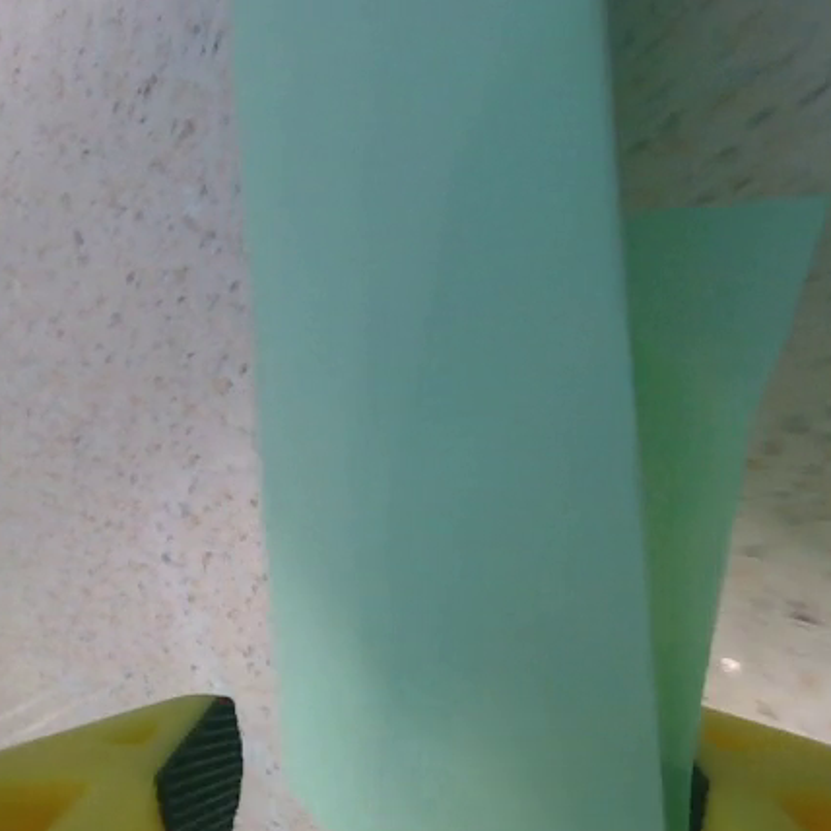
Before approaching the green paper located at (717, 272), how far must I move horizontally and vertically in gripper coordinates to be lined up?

It's 4.0 cm right and 4.7 cm up in the gripper's frame.

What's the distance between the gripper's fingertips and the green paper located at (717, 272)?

That's about 7.4 cm.

